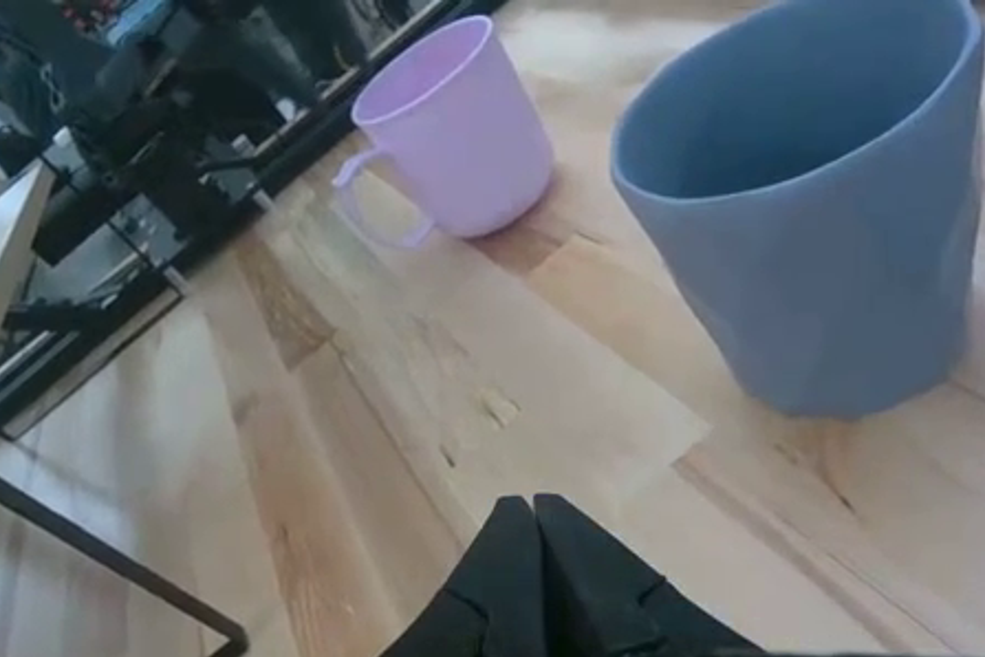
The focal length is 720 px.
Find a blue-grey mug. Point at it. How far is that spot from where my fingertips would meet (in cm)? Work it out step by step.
Where the fingertips would meet: at (517, 521), depth ≈ 10.9 cm
Blue-grey mug: at (823, 210), depth ≈ 16.0 cm
Forward = object depth - fingertip depth = 16.0 - 10.9 = 5.1 cm
Right of the fingertips ≈ 7.4 cm
Down from the fingertips ≈ -6.1 cm
Total distance = √(forward² + right² + down²) = √(5.1² + 7.4² + (-6.1)²) = 10.9 cm
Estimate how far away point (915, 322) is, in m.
0.191
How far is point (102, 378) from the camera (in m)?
0.605
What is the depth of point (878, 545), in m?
0.192
